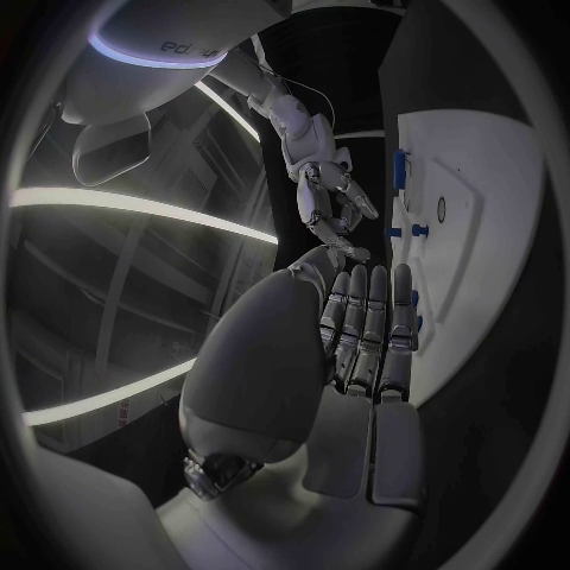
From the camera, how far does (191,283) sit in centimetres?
263.5

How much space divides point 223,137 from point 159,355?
3.38 metres

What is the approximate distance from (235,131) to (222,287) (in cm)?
275.4

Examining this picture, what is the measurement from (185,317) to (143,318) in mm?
813

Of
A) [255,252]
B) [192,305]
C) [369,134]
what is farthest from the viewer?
[255,252]

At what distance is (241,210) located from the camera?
3.47m

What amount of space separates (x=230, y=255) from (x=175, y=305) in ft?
5.01

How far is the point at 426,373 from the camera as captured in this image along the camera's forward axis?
135 millimetres

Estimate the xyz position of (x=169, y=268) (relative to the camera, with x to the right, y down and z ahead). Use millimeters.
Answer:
(-1850, -208, 2170)

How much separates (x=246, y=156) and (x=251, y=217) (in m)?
1.20

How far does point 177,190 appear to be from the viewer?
210.3 cm

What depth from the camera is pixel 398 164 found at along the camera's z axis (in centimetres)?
21.0

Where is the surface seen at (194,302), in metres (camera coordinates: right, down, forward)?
(-1.712, 0.248, 2.722)

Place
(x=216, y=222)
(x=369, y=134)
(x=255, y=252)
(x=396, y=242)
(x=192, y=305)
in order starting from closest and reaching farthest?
(x=396, y=242)
(x=369, y=134)
(x=216, y=222)
(x=192, y=305)
(x=255, y=252)

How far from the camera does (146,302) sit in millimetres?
1826

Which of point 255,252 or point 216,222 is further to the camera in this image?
point 255,252

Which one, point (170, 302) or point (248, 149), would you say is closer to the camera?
point (170, 302)

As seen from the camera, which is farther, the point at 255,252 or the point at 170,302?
the point at 255,252

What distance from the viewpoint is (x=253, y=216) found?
147.80 inches

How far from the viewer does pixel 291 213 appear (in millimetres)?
1796

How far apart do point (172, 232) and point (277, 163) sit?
72.82 inches

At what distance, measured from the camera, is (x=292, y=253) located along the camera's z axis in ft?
6.70

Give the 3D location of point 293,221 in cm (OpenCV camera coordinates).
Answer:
(8.2, -59.7, 184.0)
